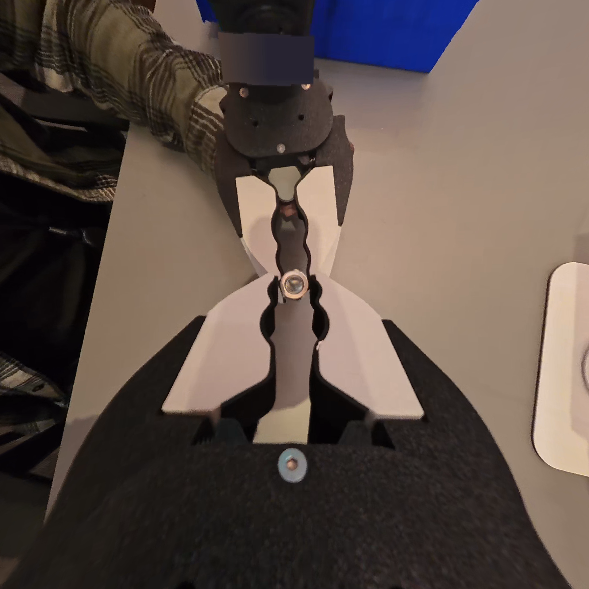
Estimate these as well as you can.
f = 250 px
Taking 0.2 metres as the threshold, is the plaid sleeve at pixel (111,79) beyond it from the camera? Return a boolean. true
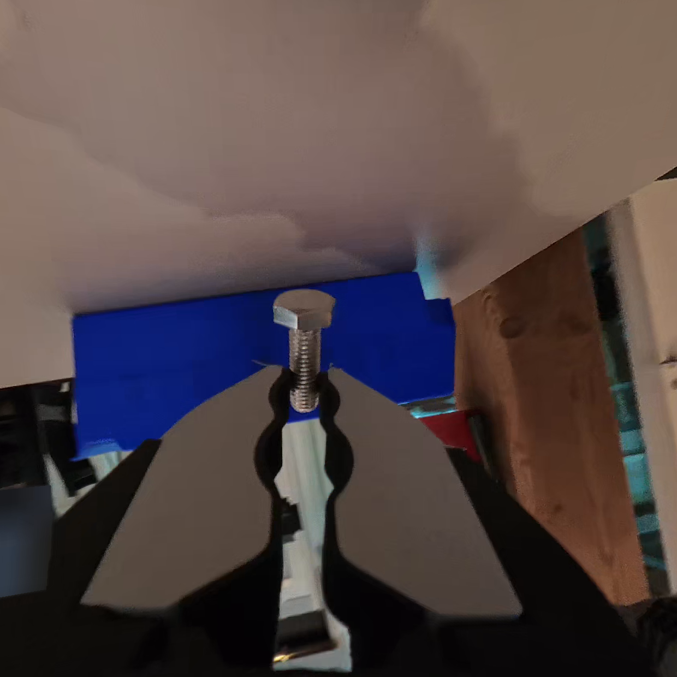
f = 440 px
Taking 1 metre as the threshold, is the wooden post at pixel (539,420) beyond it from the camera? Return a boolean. false
